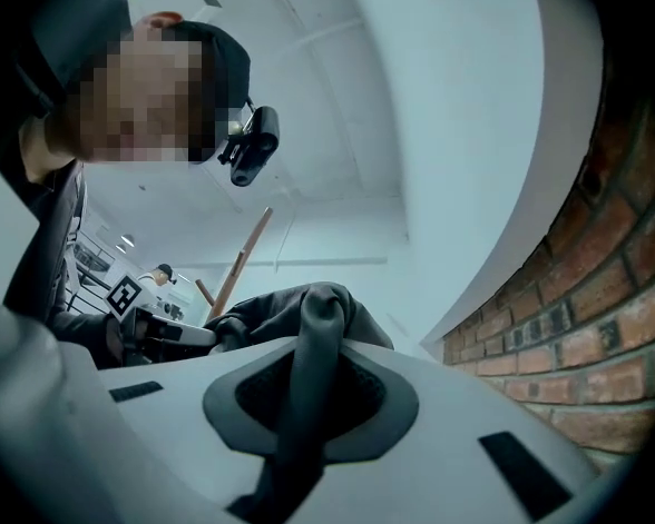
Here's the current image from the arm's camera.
* **pixel 351,362 range from camera:** 0.08 meters.
* **nearer to lens (pixel 358,137 / the smooth dark strap at 311,349):** The smooth dark strap at 311,349.
* **camera depth of pixel 447,224:** 0.51 meters.
* **lens-to-pixel 387,116 distance:** 1.33 meters.
* **pixel 341,273 camera range:** 1.63 meters.
* **greater camera distance (pixel 353,256, pixel 234,193):** Pixel 234,193.
